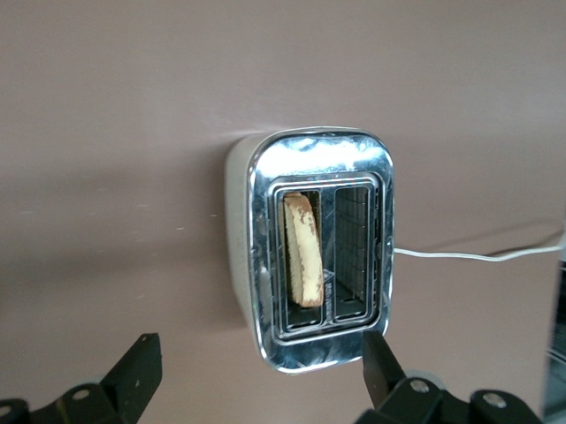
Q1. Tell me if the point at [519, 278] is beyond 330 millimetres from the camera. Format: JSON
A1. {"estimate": true}

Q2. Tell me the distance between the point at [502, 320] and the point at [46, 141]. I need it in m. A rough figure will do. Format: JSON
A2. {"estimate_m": 0.83}

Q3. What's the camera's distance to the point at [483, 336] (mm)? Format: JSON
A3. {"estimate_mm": 674}

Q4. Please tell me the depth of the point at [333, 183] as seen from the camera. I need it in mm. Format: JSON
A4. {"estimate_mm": 318}

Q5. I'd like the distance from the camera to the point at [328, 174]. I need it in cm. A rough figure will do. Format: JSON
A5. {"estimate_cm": 31}

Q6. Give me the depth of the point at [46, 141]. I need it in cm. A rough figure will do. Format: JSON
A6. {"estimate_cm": 40}

